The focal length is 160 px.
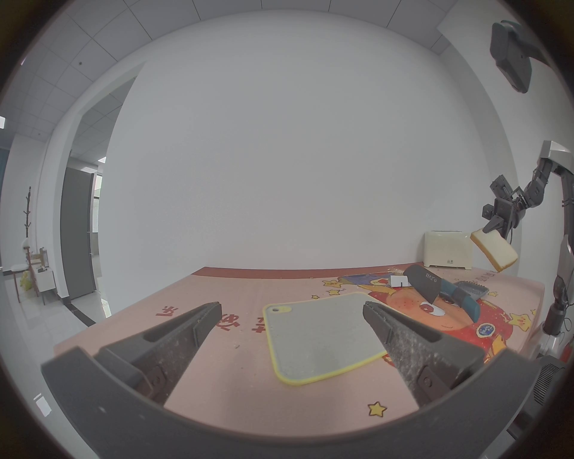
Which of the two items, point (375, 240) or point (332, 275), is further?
point (375, 240)

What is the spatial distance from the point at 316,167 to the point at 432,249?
62.4 cm

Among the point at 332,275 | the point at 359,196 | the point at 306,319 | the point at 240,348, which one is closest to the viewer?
the point at 240,348

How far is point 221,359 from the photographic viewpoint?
15.7cm

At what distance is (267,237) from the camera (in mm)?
611

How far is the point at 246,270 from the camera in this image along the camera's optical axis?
0.583 meters

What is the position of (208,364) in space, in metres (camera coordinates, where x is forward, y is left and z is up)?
(0.144, 0.103, -0.171)

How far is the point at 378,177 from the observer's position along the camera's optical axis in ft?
2.044

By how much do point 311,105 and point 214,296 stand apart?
82.3 centimetres

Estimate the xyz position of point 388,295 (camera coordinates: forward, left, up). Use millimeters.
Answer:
(340, -252, -170)

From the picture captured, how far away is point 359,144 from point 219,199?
0.654 metres

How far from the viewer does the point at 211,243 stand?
23.72 inches

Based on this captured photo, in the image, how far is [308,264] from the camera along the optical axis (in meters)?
0.618

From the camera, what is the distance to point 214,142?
58.5cm

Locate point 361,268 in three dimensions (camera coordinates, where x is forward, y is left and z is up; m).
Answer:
(0.605, -0.301, -0.163)

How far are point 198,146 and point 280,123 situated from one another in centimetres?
37.7

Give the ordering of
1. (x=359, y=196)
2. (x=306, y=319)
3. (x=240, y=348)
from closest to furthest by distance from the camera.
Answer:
(x=240, y=348), (x=306, y=319), (x=359, y=196)

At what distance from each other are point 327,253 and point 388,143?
2.002 feet

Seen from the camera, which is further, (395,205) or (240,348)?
(395,205)

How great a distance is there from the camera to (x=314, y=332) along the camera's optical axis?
22.4 centimetres

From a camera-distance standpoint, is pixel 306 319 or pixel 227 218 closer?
pixel 306 319

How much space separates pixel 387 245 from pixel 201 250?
812 millimetres

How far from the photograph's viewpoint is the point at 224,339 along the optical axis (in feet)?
0.650
